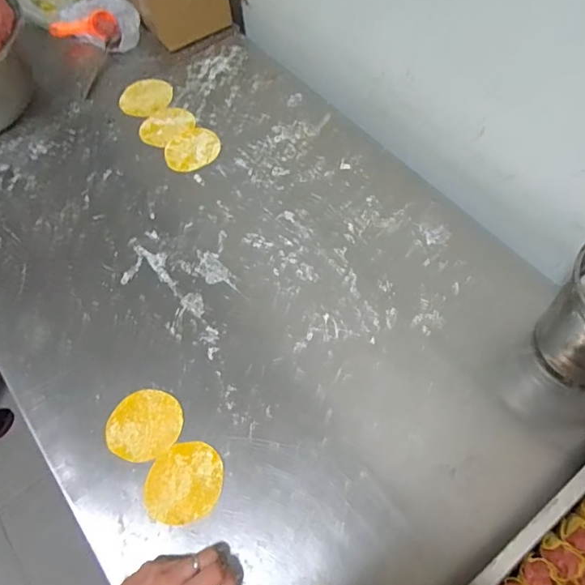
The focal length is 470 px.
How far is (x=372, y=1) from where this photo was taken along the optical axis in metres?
0.716

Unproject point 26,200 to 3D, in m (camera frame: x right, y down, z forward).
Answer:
(-0.400, -0.136, 0.720)

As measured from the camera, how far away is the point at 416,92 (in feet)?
2.211

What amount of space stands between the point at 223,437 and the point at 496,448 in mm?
301

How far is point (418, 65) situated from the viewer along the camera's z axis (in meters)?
0.671

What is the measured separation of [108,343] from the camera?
0.584 metres

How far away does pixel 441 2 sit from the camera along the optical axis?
0.649 m

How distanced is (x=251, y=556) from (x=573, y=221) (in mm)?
523

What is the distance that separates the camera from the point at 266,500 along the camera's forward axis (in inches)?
18.93

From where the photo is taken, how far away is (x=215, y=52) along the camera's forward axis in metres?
0.849

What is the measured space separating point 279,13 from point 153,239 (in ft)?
1.493

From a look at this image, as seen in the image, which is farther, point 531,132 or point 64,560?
point 64,560

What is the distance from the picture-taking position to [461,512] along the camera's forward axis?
46.6 centimetres

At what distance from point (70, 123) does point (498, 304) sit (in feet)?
2.303

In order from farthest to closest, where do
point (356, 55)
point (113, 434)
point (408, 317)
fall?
1. point (356, 55)
2. point (408, 317)
3. point (113, 434)

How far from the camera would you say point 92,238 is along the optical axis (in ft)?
2.228

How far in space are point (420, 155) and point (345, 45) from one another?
0.722ft

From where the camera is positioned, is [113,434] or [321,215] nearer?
[113,434]

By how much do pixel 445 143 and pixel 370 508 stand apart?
476mm

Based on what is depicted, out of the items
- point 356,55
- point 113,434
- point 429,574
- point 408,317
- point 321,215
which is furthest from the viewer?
point 356,55

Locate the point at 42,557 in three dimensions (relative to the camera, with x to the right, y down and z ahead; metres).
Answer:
(-0.684, 0.726, 1.241)

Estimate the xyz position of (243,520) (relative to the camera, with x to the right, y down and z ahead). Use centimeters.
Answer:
(-5.1, 23.8, 47.2)

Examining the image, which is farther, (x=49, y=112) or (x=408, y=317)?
(x=49, y=112)
